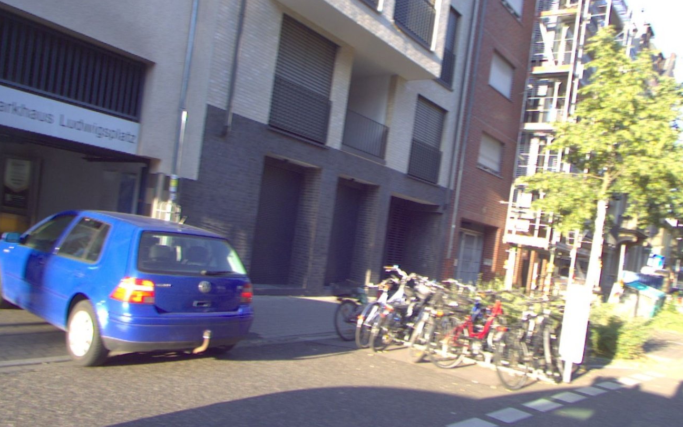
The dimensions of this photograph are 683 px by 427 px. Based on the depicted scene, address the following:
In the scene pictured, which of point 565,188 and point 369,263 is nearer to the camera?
point 565,188

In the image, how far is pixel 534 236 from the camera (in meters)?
22.2

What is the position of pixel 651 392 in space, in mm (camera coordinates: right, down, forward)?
(4311, 2398, 6798)

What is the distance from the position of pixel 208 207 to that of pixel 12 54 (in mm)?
3600

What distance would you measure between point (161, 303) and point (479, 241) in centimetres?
1654

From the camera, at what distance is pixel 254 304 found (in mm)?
5826

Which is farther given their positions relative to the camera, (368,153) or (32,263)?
(368,153)

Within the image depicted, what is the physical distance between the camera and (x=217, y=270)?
5588 mm

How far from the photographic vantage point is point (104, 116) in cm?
855

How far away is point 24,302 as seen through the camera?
6117 millimetres

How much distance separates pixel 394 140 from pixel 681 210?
11.0m

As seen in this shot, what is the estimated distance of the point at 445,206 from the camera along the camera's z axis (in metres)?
16.3

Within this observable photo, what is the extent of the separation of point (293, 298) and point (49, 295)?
20.6 ft

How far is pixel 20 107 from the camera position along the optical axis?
25.3ft

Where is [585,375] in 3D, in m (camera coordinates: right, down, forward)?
(3.70, 2.35, 7.49)

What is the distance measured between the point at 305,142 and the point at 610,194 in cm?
704

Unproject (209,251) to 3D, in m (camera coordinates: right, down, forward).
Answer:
(-1.37, 0.39, 5.54)

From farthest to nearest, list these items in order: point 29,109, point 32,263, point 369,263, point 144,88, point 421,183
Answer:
point 421,183, point 369,263, point 144,88, point 29,109, point 32,263

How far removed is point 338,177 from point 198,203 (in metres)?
3.75

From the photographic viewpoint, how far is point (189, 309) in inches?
200

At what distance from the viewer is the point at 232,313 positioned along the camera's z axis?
216 inches

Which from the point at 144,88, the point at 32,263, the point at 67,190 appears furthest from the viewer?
the point at 67,190
